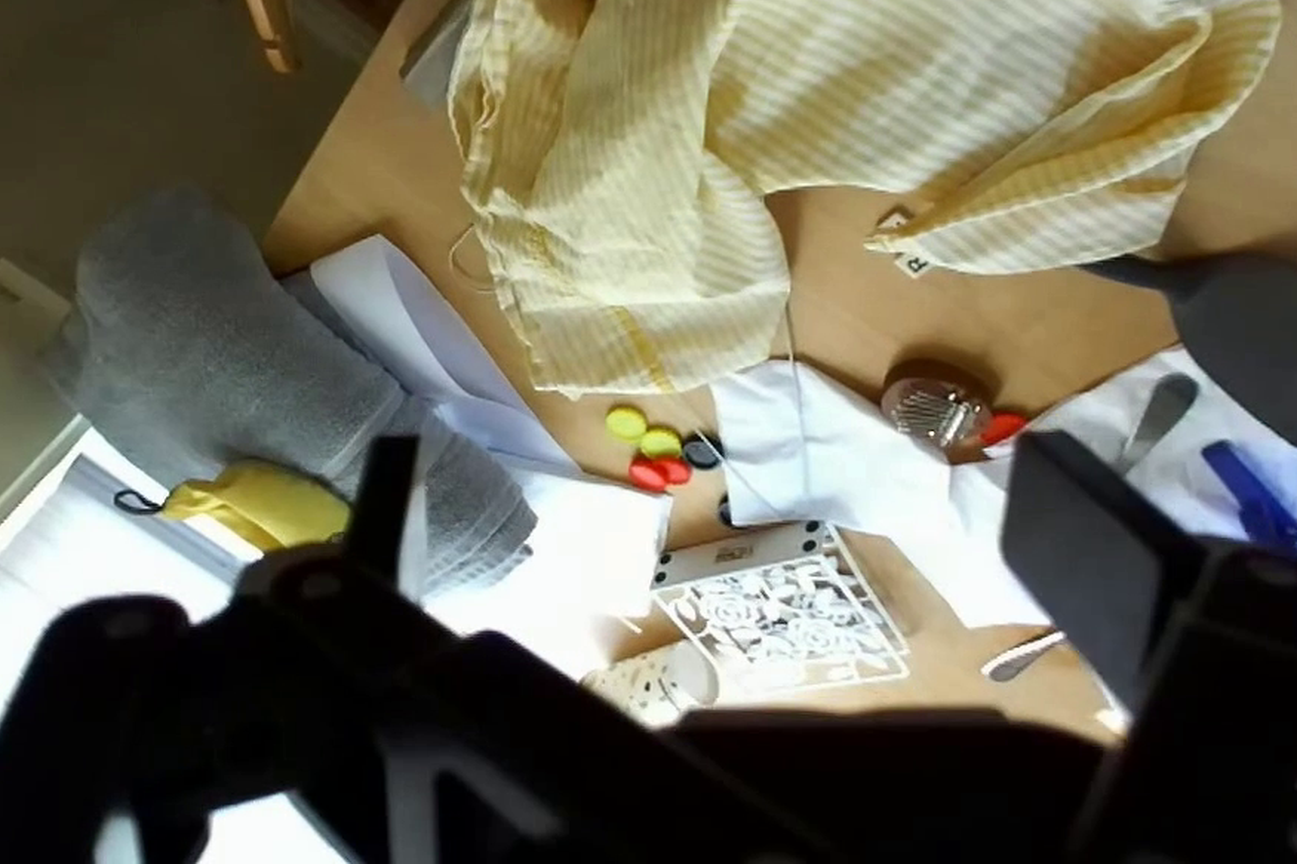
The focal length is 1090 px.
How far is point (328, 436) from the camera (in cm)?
79.7
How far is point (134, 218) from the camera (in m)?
0.798
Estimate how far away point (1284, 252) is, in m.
0.591
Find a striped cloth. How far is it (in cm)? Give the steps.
Pixel: (941, 24)
Endpoints: (457, 132), (1276, 28)
Span in the image = sqrt((1276 - 457)^2 + (132 - 28)^2) = 826 px
True span ≈ 41.8 cm
Distance from the camera = focal length * true span / span in the image = 1090 * 41.8 / 826 = 55.2 cm
